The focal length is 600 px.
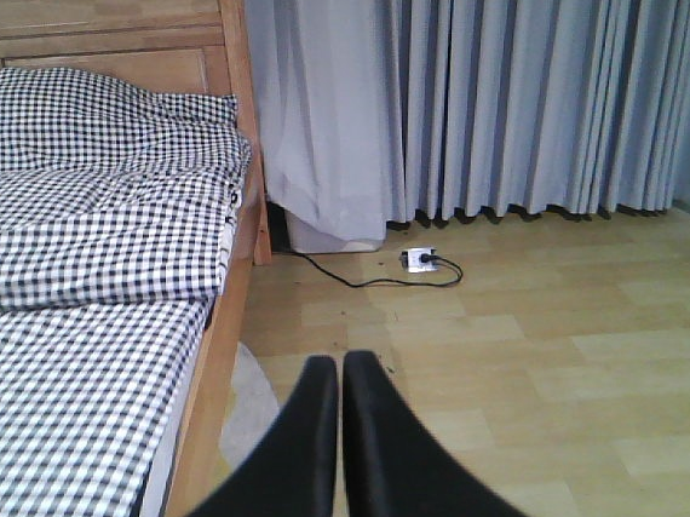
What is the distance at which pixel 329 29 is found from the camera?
6.086ft

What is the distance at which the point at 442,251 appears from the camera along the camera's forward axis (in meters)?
2.144

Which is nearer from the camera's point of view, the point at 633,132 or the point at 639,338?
the point at 639,338

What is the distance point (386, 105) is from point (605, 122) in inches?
30.67

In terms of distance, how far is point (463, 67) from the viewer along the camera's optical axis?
2025mm

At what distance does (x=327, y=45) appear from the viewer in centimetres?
186.7

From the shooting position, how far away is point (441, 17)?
6.346ft

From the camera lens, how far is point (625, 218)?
7.615 feet

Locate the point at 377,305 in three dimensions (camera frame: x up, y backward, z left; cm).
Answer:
(-14.6, -185.5, -9.9)

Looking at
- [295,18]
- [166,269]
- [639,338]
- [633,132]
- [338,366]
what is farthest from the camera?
[633,132]

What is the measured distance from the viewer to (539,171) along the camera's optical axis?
221.4 cm

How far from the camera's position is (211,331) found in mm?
1068

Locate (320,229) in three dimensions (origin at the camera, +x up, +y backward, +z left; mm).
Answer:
(98, -2028, 83)

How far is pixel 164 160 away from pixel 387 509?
1.570 meters

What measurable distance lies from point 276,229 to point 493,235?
80.0 centimetres

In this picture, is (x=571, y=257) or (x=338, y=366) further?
(x=571, y=257)

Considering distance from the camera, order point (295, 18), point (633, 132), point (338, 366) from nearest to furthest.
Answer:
point (338, 366)
point (295, 18)
point (633, 132)

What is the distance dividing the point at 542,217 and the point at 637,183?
348 mm

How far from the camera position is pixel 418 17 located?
1.933 m

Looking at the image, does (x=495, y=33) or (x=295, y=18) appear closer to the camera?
(x=295, y=18)

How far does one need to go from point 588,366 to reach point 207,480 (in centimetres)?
103.8

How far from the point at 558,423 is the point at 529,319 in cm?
41.8

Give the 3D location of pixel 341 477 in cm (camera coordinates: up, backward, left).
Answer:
(-3.9, -10.9, 0.1)
